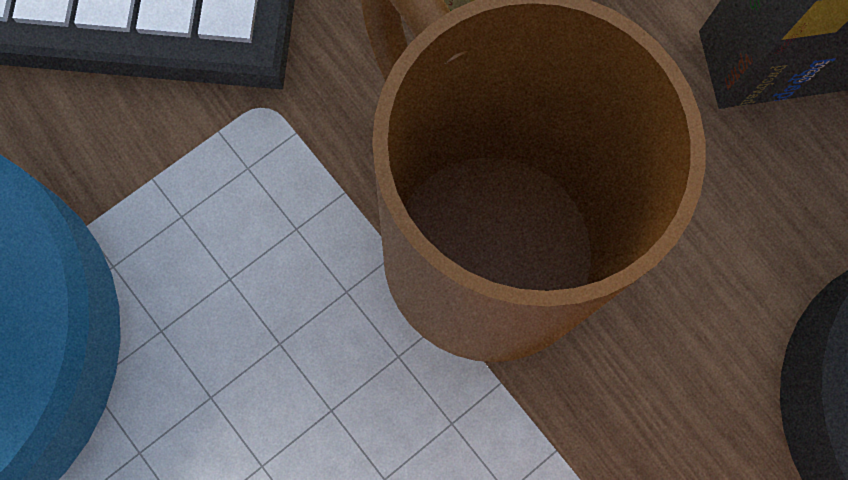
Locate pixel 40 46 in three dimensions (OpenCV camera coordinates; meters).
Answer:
(-0.118, -0.060, 0.272)

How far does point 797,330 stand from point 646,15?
11.3 cm

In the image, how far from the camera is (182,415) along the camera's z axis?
0.853 feet

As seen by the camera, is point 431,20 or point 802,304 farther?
point 802,304

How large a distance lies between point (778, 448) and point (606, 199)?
3.66 inches

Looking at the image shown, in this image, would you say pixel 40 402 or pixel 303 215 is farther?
pixel 303 215

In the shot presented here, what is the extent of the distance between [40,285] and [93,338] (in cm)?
2.0

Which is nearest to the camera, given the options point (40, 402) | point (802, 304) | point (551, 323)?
point (551, 323)

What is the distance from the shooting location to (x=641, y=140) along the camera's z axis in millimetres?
206

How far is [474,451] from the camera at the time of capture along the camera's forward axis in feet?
0.852

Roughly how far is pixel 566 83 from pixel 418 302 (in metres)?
0.065

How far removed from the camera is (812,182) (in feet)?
0.926

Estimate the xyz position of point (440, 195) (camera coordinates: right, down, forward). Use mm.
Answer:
(5, -14, 274)

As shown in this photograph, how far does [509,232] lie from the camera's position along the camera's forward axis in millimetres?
272

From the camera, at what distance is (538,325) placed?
0.194 m

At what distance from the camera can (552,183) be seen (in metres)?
0.276

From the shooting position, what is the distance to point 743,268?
0.902 ft

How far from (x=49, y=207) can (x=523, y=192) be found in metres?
0.137

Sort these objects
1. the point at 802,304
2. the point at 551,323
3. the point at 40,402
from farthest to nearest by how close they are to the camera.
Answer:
the point at 802,304
the point at 40,402
the point at 551,323

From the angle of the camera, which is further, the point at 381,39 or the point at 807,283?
the point at 807,283

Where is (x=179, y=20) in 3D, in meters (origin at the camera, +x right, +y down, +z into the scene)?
(-0.075, -0.068, 0.272)

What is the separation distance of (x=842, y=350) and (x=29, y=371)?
0.699 feet

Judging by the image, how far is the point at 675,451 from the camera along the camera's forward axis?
0.261 metres
